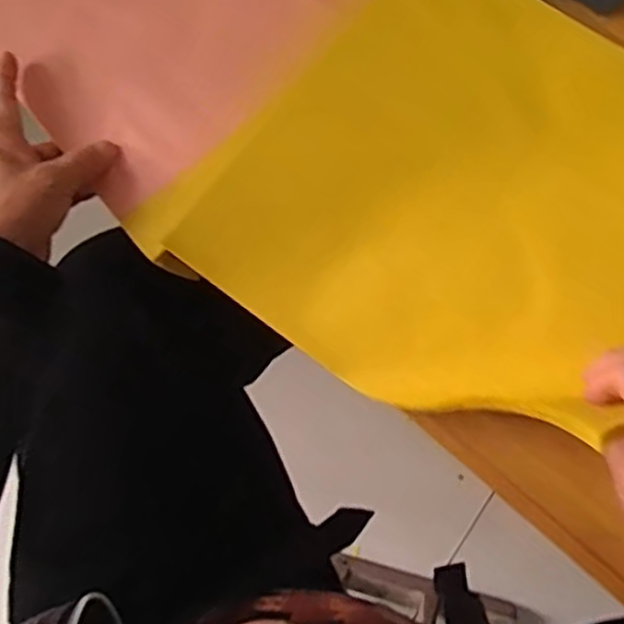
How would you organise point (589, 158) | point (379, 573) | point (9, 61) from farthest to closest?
point (379, 573) > point (9, 61) > point (589, 158)

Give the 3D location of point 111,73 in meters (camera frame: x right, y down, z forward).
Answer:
(-0.138, -0.168, 0.489)

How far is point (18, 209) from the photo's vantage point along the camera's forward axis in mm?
428

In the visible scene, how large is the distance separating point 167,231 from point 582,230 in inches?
10.39

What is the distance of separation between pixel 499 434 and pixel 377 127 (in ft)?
0.69

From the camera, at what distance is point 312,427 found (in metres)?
0.87

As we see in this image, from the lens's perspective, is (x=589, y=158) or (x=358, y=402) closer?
(x=589, y=158)

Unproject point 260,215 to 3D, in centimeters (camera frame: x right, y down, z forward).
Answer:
(-3.2, -6.4, 44.8)

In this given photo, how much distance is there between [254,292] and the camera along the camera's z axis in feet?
1.47

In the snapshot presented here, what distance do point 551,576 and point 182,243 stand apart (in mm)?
626

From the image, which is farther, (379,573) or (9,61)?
(379,573)

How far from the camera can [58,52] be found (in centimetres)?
48.8

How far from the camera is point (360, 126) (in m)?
0.45

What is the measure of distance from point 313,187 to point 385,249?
6.2 centimetres

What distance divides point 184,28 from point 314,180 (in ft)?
0.51

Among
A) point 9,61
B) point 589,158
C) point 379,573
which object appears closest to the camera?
point 589,158

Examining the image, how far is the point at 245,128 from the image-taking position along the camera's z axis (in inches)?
17.83

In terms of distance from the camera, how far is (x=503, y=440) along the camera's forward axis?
423mm

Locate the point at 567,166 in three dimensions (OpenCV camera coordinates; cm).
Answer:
(16.6, -9.5, 42.6)

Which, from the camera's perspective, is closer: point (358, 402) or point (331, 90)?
point (331, 90)

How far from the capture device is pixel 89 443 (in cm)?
53.3

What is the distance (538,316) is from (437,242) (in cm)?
7.9

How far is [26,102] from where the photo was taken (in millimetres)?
485
